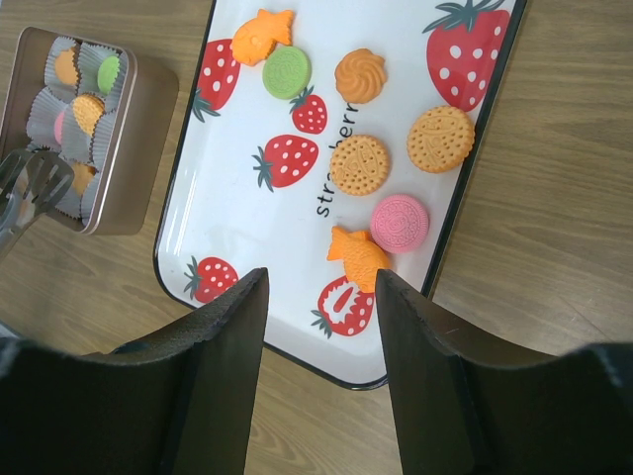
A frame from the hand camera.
(1) If you index the photo as a matrix with rows counted from the top, does the pink disc at (400,223) sit in an earlier row than the orange swirl?
A. yes
B. no
Solution: B
(2) If you traced a finger across the picture starting from its right side, would it hit the orange swirl after the orange fish?
A. no
B. yes
Solution: A
(3) Which side of the orange swirl, right or left as the camera sees it, would you poke so that it slides closer to the orange fish?
A. left
B. right
Solution: B
(4) If the metal tin at (138,109) were pushed directly toward the centre of the photo, which way would it move in the image, left or right?
A. right
B. left
Solution: A
